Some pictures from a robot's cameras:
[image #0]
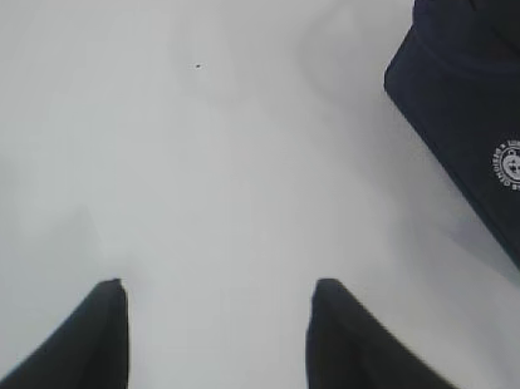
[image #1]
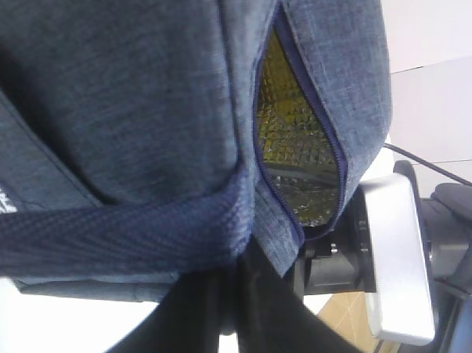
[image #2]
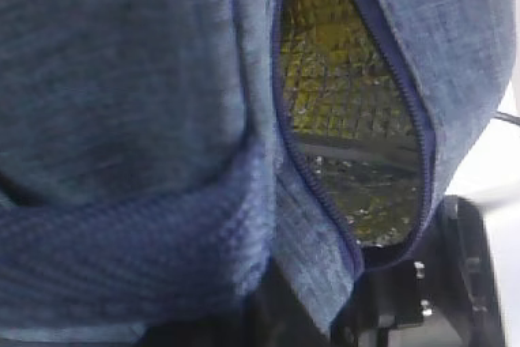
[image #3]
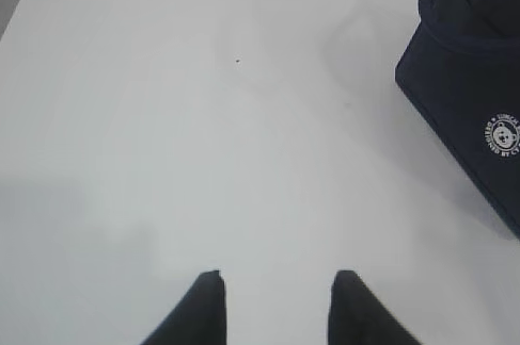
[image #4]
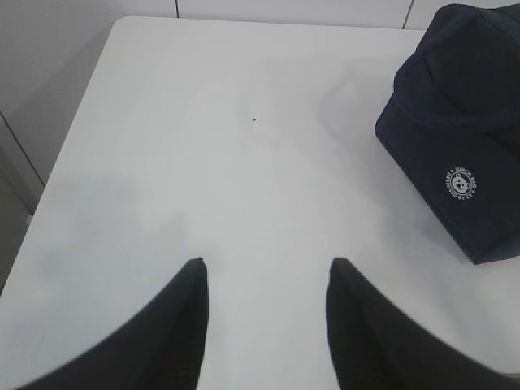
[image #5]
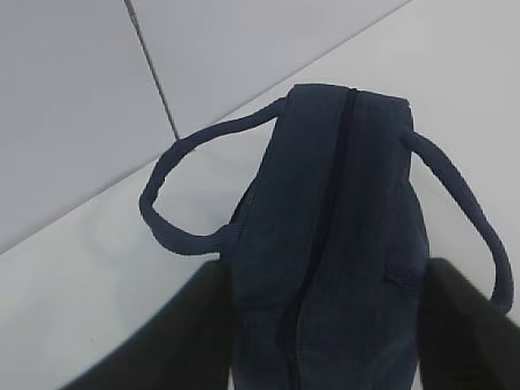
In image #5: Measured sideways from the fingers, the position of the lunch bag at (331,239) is 0.7 cm to the right.
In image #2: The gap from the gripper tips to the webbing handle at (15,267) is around 4.4 cm.
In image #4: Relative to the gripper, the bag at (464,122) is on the right.
